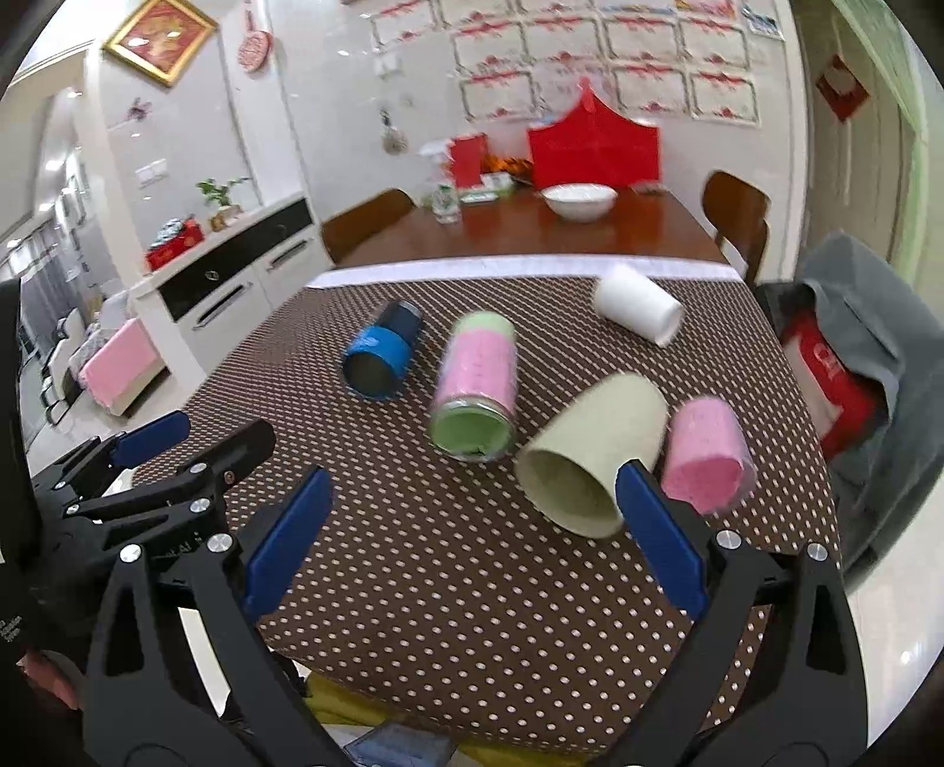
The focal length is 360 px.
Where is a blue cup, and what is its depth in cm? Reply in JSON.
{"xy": [381, 348], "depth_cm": 35.3}
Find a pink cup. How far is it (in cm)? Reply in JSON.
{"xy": [705, 455], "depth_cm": 18.8}
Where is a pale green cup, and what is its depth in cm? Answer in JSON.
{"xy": [590, 451], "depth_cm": 19.2}
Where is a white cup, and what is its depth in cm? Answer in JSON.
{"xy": [638, 301], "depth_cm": 35.3}
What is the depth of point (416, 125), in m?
1.20
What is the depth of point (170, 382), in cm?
205.1
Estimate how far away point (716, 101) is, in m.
0.79
